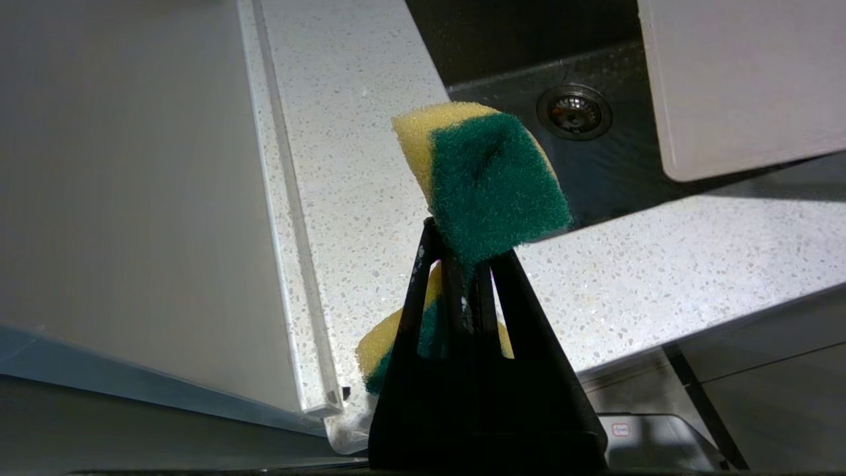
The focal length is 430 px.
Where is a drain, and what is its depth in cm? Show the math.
Location: (574, 110)
Edges: (537, 108), (611, 115)
Size in the image = √((611 - 537)² + (115 - 108)²) = 74 px
True size ≈ 11.8 cm
Distance = focal length · true size / size in the image = 430 · 11.8 / 74 = 68.6 cm
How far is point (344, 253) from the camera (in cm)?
34.5
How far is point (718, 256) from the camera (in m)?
0.32
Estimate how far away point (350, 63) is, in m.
0.44
